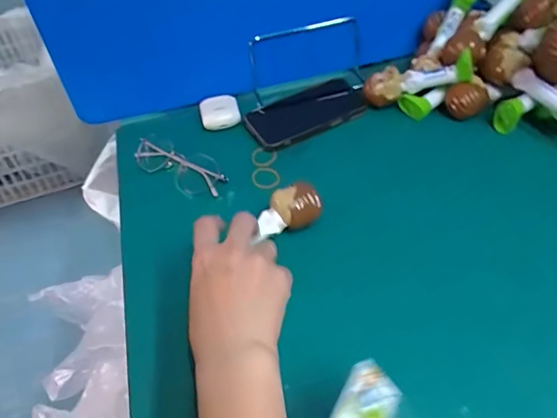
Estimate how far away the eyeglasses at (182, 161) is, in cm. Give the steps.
Edges: (139, 143), (227, 181)
True span ≈ 10.9 cm
Span in pixels = √((227 - 139)² + (181 - 143)²) = 96 px
Focal length ≈ 460 px
Depth = focal length × true span / span in pixels = 460 × 10.9 / 96 = 52.2 cm
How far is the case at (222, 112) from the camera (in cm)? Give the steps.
Edges: (200, 117), (239, 109)
True span ≈ 5.0 cm
Span in pixels = √((239 - 200)² + (117 - 109)²) = 40 px
Depth = focal length × true span / span in pixels = 460 × 5.0 / 40 = 57.5 cm
